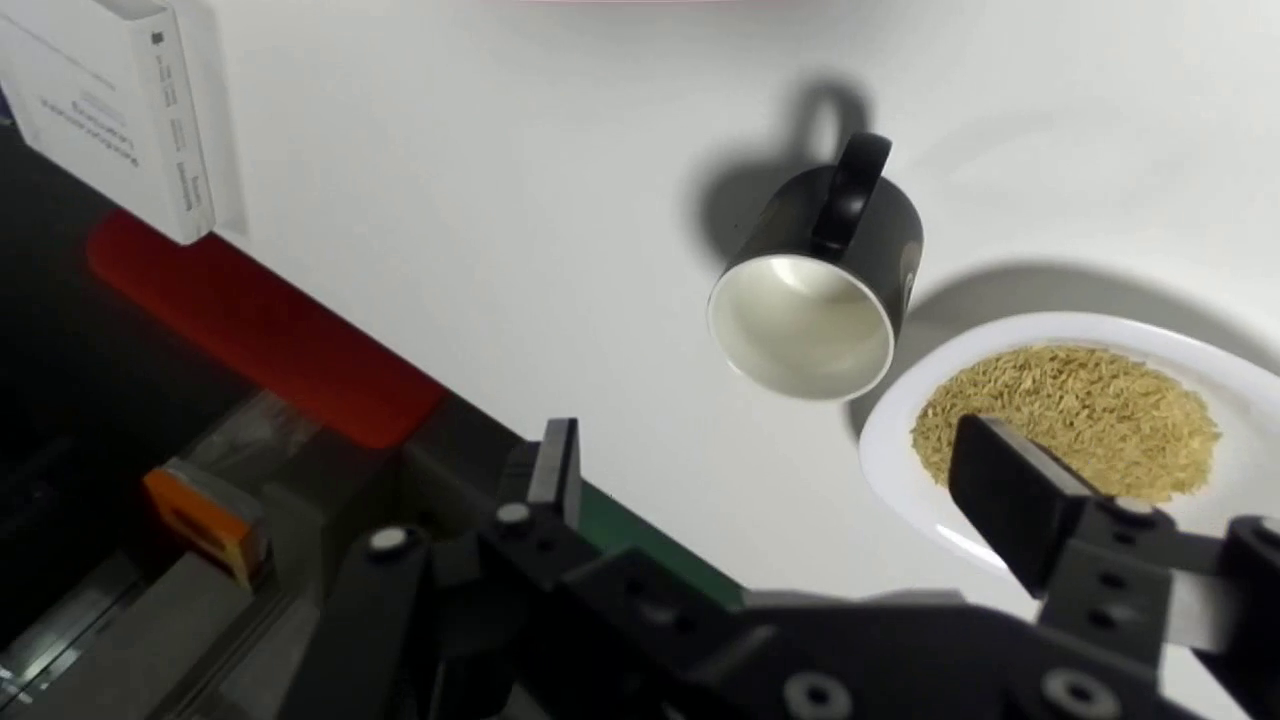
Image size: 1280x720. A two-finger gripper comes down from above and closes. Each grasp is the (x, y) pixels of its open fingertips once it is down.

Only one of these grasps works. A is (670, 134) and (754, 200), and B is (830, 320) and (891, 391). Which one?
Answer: B

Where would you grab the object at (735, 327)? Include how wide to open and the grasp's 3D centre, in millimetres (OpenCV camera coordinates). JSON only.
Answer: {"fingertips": [[710, 212], [791, 271]], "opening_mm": 50, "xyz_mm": [60, -58, 339]}

